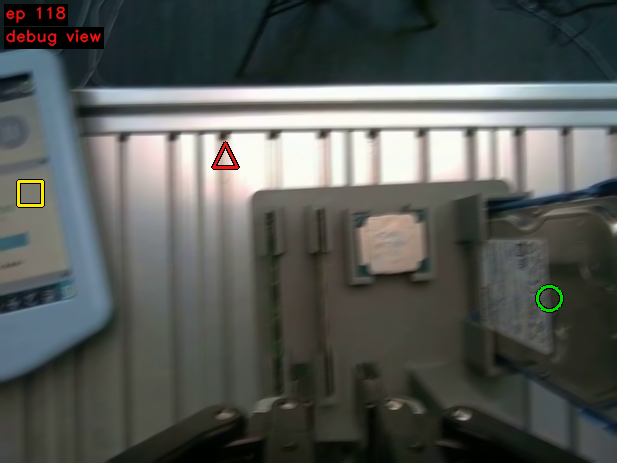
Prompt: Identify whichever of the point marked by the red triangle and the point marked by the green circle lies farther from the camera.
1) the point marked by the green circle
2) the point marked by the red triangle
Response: 2

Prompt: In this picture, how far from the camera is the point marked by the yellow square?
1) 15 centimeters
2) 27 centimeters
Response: 2

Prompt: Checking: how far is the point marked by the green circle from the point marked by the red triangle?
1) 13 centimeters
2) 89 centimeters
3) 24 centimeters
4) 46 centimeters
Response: 3

